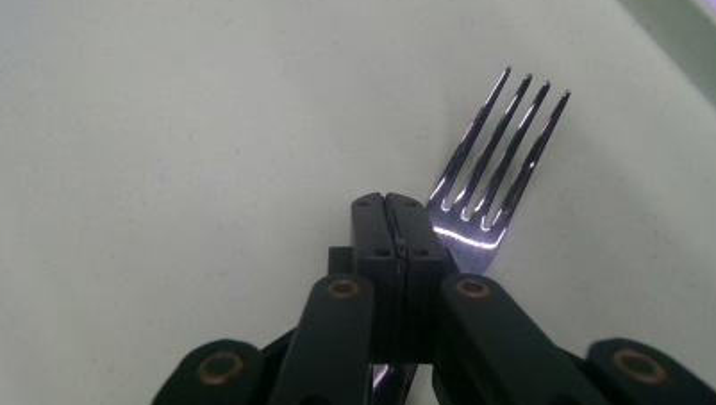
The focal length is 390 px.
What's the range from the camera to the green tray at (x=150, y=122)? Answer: 131 millimetres
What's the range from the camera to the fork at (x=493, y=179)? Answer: 121 millimetres
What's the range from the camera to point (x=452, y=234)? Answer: 105 millimetres
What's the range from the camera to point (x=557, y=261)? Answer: 116 millimetres
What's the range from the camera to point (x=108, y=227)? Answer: 126 millimetres
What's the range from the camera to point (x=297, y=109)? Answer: 129 millimetres
